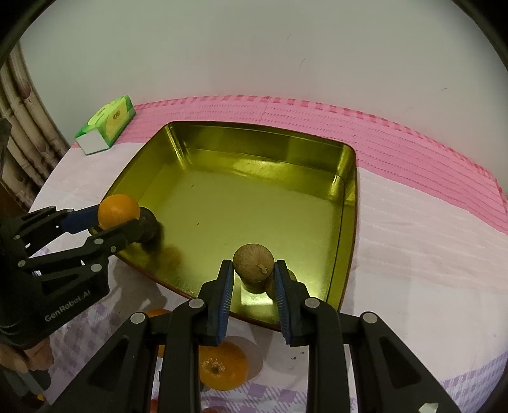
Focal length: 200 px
Along the camera's viewing axis, the small brown fruit located at (253,261) is 11 cm out.
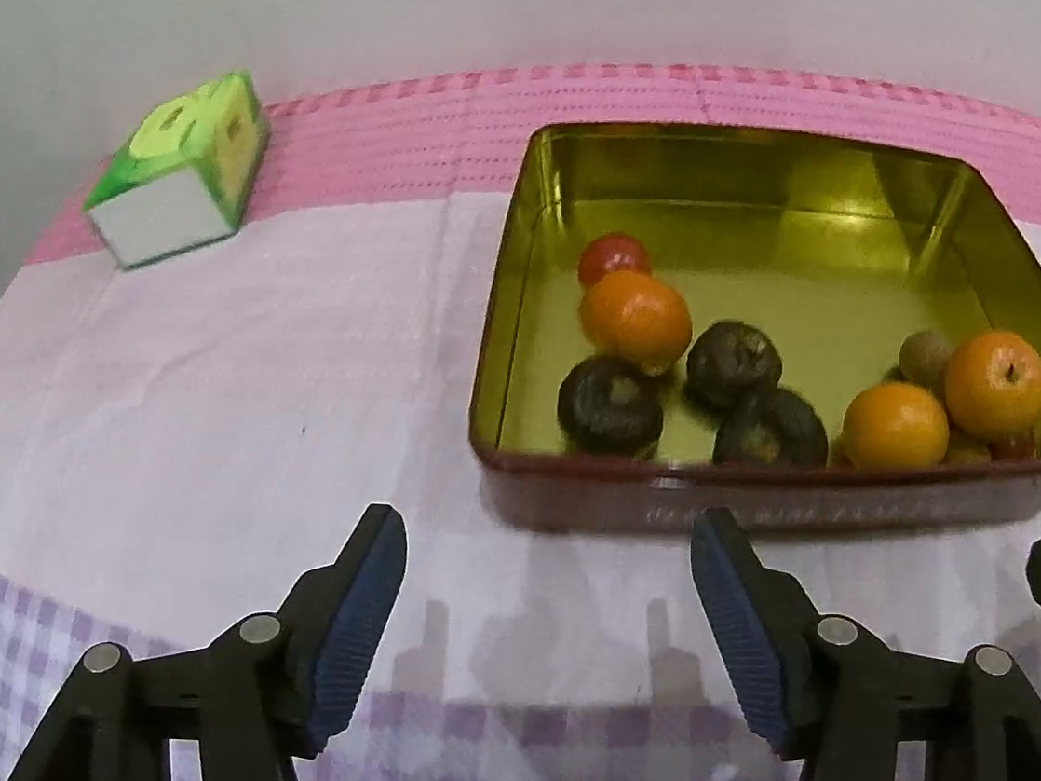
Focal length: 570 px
Along the camera's viewing axis, the red tomato located at (613,250) is 24 cm out.
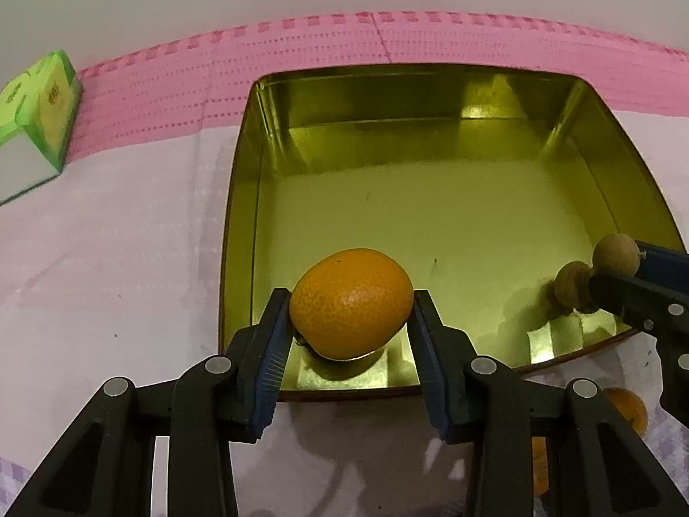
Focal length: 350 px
Along the camera's viewing axis, the gold tray is 22 cm out.
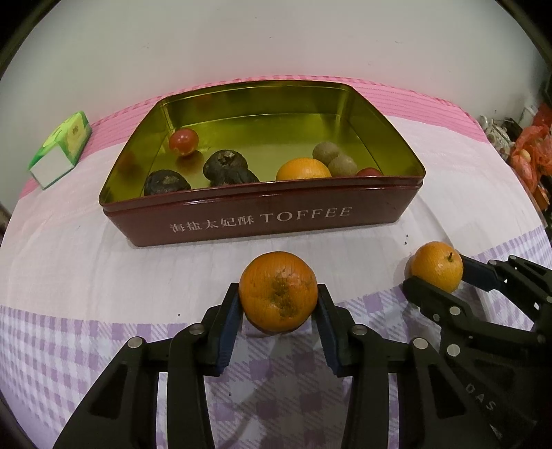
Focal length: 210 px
Along the camera's viewing axis, the blemished orange located at (278,289) is 10 cm out.
